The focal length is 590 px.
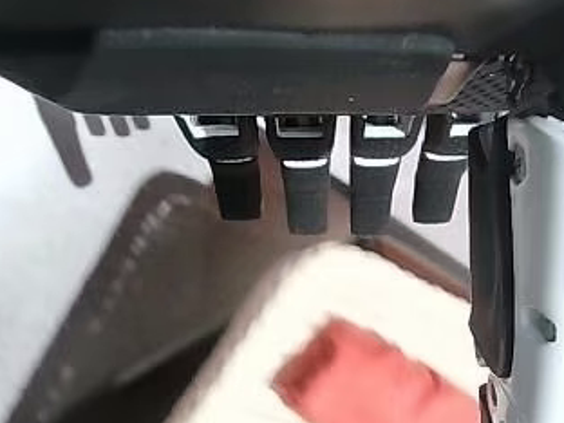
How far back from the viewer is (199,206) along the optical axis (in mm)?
600

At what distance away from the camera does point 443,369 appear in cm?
37.3

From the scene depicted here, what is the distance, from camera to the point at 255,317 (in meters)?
0.293

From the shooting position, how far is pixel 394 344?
0.347 metres

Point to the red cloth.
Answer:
[376,394]

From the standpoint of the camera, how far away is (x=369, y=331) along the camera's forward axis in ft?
1.108
